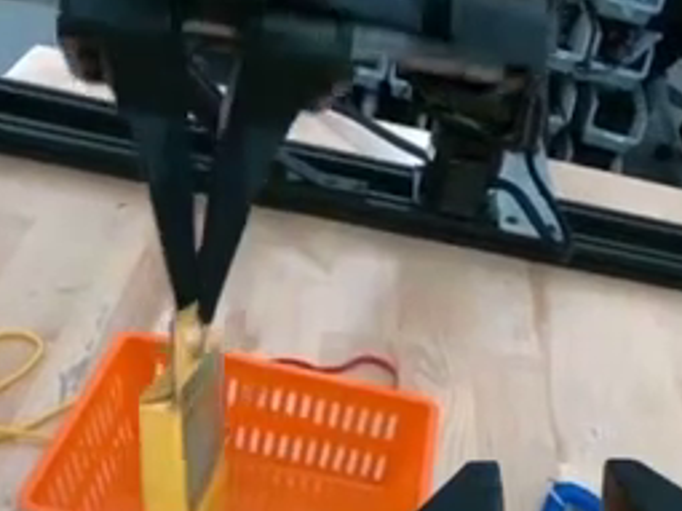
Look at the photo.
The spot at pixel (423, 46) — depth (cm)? 23.6 cm.
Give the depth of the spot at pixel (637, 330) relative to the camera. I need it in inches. 23.4 in.
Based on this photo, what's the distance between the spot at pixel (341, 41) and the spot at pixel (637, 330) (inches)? 17.0 in.
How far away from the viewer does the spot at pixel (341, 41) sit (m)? 0.234 m.
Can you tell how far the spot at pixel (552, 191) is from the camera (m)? 0.669 m.
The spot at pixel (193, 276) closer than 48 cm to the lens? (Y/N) Y.
